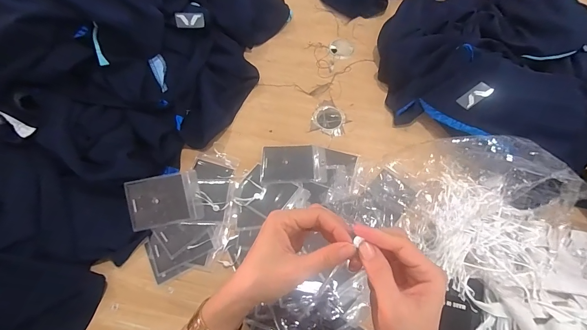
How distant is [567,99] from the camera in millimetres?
580

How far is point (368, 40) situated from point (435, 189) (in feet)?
1.294

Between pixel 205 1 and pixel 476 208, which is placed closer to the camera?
pixel 476 208

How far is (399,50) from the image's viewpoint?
65.0cm

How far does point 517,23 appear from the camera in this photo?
640 millimetres

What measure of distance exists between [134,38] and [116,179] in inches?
9.93

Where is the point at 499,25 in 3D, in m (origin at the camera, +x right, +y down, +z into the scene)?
(0.426, -0.287, 0.644)

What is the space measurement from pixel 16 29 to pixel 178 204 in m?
0.351

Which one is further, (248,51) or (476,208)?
(248,51)

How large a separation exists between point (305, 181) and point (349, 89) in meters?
0.242

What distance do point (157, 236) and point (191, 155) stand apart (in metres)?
0.173

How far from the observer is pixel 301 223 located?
0.948 feet

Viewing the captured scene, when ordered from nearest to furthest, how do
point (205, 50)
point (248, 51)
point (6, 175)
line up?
point (6, 175), point (205, 50), point (248, 51)

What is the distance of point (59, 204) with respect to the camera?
1.701 feet

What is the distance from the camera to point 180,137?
604 millimetres

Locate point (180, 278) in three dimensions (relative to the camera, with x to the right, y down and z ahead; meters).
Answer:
(-0.193, 0.195, 0.534)

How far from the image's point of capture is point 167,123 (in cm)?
58.4

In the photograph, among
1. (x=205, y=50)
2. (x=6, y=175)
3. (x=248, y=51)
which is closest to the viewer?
(x=6, y=175)

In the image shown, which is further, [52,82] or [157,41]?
[157,41]

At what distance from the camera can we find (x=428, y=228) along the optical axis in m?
0.534

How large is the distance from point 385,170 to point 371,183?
0.119 ft

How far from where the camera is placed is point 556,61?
0.603 meters

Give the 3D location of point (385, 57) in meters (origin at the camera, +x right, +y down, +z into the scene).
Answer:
(0.198, -0.233, 0.676)
